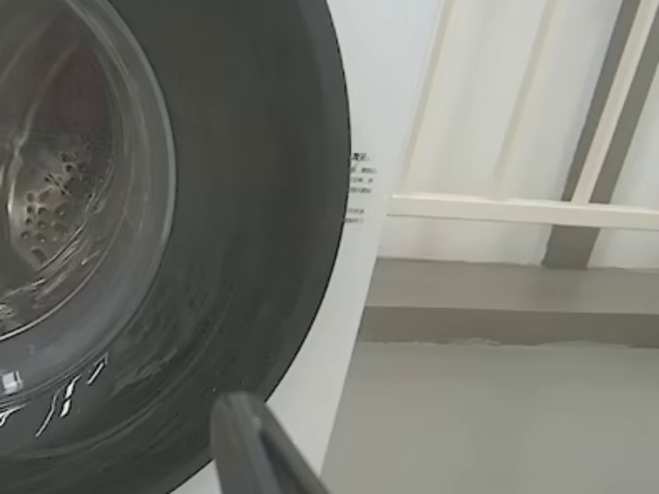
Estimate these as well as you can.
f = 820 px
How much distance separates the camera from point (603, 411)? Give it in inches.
54.9 inches

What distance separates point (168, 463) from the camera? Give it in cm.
49.8 centimetres

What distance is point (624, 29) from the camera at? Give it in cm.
171.4 centimetres

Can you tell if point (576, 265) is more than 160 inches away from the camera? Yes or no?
no

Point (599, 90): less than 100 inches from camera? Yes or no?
yes

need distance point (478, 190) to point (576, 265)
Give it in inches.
13.1 inches

